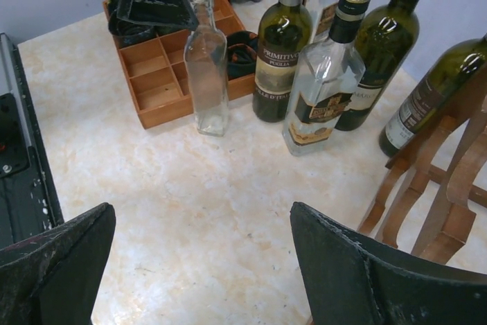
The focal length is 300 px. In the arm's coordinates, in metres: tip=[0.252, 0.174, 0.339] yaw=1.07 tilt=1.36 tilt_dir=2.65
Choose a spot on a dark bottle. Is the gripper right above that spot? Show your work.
Dark bottle: pixel (458, 64)
Going straight down, the gripper lands at: (215, 287)
Gap right in the picture ≈ 0.296 m
Gap up in the picture ≈ 0.222 m
Picture right, in the arm's axes = (cos(yaw), sin(yaw)) = (cos(1.07), sin(1.07)) = (0.480, 0.877)
Picture up, in the arm's axes = (-sin(yaw), cos(yaw)) = (-0.877, 0.480)
Move = gap right × picture right + gap up × picture up = 0.296 × (0.480, 0.877) + 0.222 × (-0.877, 0.480) = (-0.053, 0.366) m
New position = tip + move = (0.252, 0.174) + (-0.053, 0.366) = (0.199, 0.540) m
Length of the move = √((-0.053)² + 0.366²) = 0.370 m
Lined up (within 0.02 m)? 0.370 ≥ 0.02, so no
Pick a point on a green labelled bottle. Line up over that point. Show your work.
Green labelled bottle: pixel (285, 30)
Going straight down, the gripper lands at: (215, 287)
Gap right in the picture ≈ 0.097 m
Gap up in the picture ≈ 0.287 m
Picture right, in the arm's axes = (cos(yaw), sin(yaw)) = (cos(1.07), sin(1.07)) = (0.480, 0.877)
Picture up, in the arm's axes = (-sin(yaw), cos(yaw)) = (-0.877, 0.480)
Move = gap right × picture right + gap up × picture up = 0.097 × (0.480, 0.877) + 0.287 × (-0.877, 0.480) = (-0.205, 0.223) m
New position = tip + move = (0.252, 0.174) + (-0.205, 0.223) = (0.047, 0.397) m
Length of the move = √((-0.205)² + 0.223²) = 0.303 m
Lined up before the move (within 0.02 m)? 0.303 ≥ 0.02, so no
